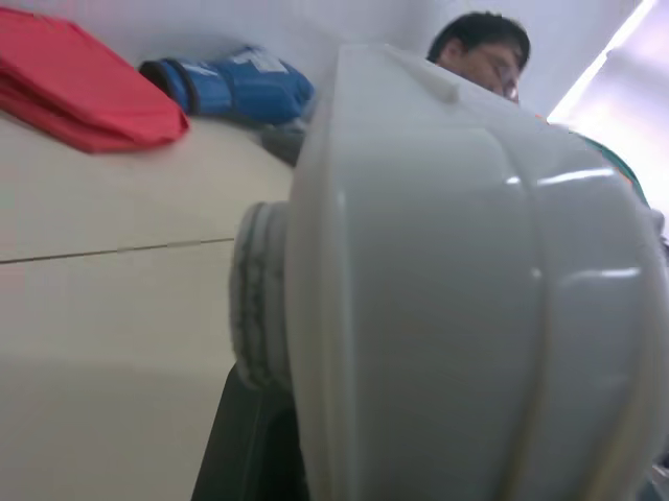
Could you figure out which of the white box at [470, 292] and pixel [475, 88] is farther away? Pixel [475, 88] is further away.
